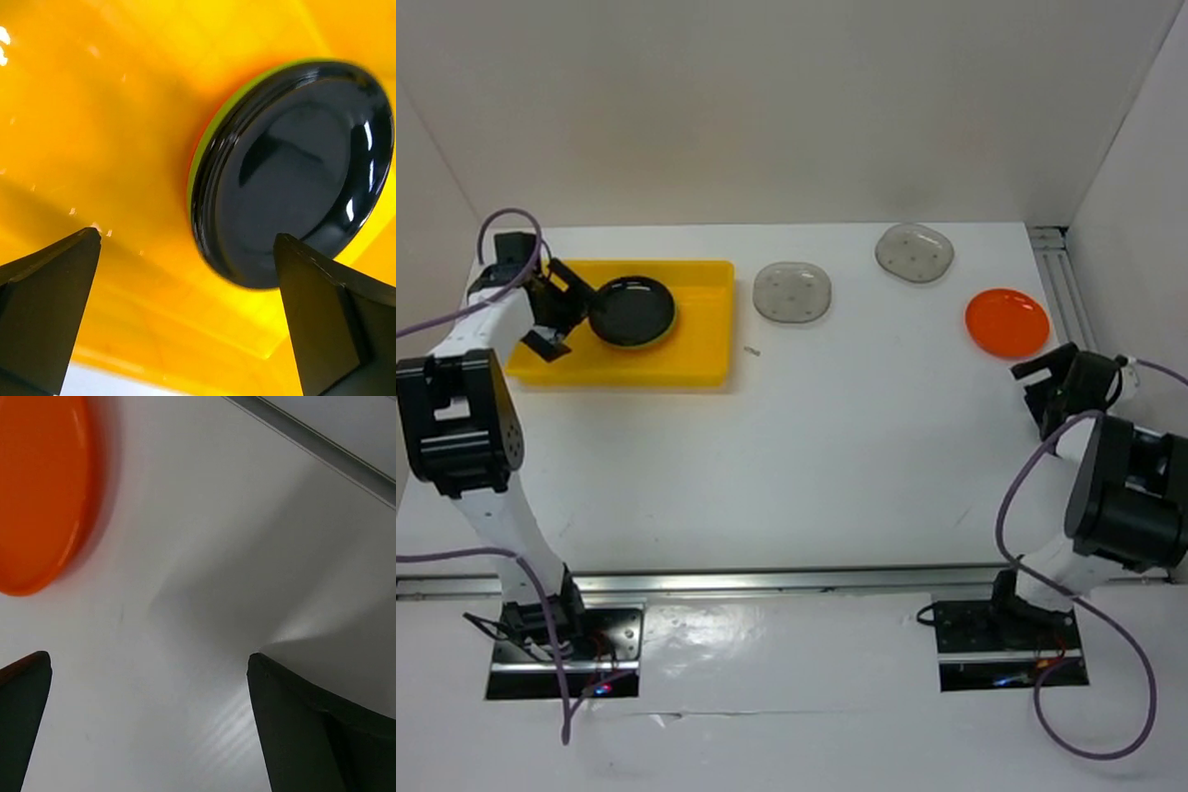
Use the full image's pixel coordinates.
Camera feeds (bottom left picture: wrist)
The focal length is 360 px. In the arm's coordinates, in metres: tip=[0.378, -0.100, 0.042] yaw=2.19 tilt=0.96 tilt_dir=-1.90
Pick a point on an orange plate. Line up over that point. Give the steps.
Orange plate: at (21, 489)
Going straight down, the gripper lands at: (187, 649)
Error right in the picture ≈ -0.123 m
Error up in the picture ≈ 0.086 m
Picture right, in the arm's axes = (cos(yaw), sin(yaw)) = (cos(2.19), sin(2.19)) = (-0.580, 0.814)
Picture up, in the arm's axes = (-sin(yaw), cos(yaw)) = (-0.814, -0.580)
Move = error right · picture right + error up · picture up = -0.123 · (-0.580, 0.814) + 0.086 · (-0.814, -0.580) = (0.001, -0.150) m
Target = tip + move = (0.378, -0.100) + (0.001, -0.150) = (0.379, -0.250) m
Distance to move = √(0.001² + (-0.150)²) = 0.150 m
Lined up before the move (within 0.02 m)? 0.150 ≥ 0.02, so no
